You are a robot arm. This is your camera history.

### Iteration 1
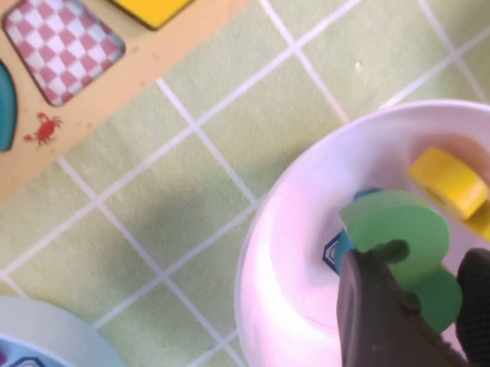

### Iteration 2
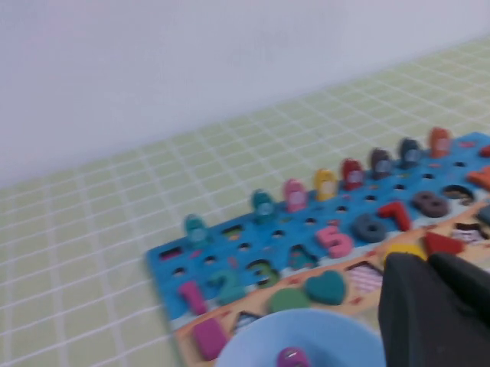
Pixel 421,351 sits 7.0 cm from the camera.
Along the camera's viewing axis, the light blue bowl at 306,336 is 34.1 cm out.
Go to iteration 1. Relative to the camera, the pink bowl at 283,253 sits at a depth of 18.3 cm.
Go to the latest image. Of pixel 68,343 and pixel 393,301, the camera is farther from pixel 68,343.
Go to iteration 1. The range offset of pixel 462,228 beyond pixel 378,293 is 9.6 cm.
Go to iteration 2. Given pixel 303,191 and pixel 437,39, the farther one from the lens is pixel 437,39.
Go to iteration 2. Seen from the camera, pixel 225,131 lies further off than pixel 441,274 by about 64.7 cm.
